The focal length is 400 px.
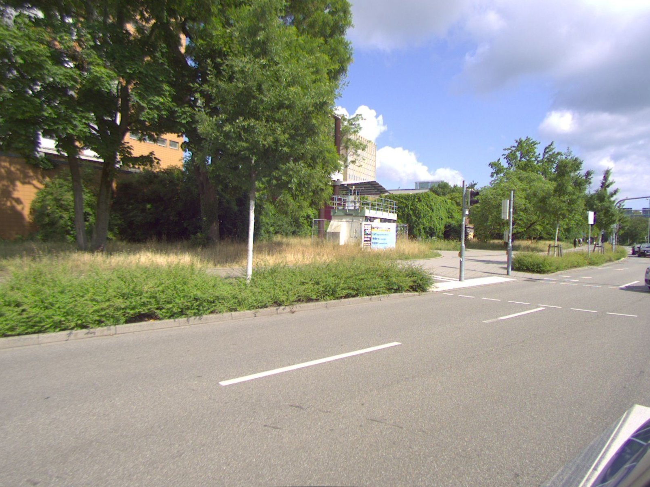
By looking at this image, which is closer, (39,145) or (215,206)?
(39,145)

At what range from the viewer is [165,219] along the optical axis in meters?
24.6

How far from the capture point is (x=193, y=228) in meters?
24.6

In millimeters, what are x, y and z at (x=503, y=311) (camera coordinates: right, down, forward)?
(3780, 1393, 8632)

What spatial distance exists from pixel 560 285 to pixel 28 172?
1008 inches

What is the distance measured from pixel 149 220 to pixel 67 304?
19168 mm

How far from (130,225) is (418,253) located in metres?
17.7

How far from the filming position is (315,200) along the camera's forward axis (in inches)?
846

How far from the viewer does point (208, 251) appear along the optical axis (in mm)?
17412

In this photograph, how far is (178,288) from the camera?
730cm

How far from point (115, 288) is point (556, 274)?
707 inches

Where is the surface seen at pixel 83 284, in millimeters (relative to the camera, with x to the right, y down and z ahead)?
(-4045, 664, 6673)

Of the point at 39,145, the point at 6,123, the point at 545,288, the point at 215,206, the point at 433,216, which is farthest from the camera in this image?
the point at 433,216

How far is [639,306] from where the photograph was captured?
9518 millimetres

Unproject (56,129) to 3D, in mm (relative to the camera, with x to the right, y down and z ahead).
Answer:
(-7355, -3009, 10881)

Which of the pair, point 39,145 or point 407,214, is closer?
point 39,145

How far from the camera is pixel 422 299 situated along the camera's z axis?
10.3m

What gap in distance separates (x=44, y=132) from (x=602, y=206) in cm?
3358

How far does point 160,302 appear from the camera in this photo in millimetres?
6964

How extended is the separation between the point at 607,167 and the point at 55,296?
3492 centimetres

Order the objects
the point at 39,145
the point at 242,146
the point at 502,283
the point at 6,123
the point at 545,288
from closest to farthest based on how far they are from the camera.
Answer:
the point at 242,146
the point at 6,123
the point at 39,145
the point at 545,288
the point at 502,283

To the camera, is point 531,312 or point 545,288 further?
point 545,288

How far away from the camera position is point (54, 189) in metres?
21.2
